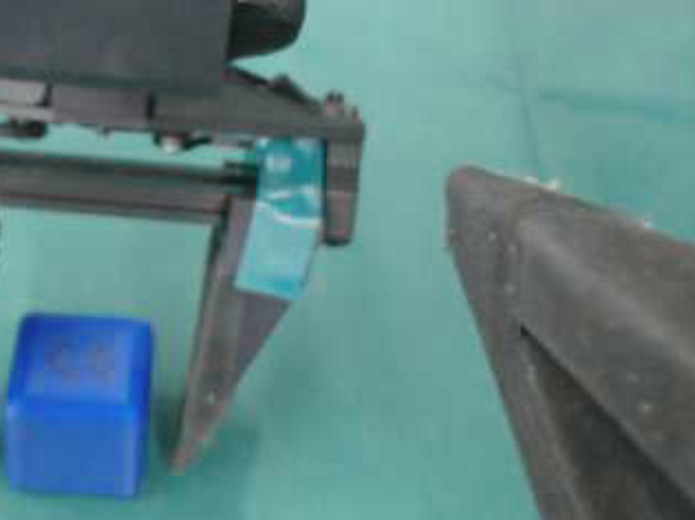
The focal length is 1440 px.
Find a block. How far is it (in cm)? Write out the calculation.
Position in the image: (82, 404)
Opposite edges: (72, 495), (82, 315)
Span in pixels = √((82 − 72)² + (495 − 315)²) = 180 px
Real span ≈ 5.1 cm
Depth = focal length × real span / span in pixels = 1440 × 5.1 / 180 = 40.8 cm
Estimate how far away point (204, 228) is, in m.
0.50
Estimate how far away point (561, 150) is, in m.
0.54
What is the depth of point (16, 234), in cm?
48.7
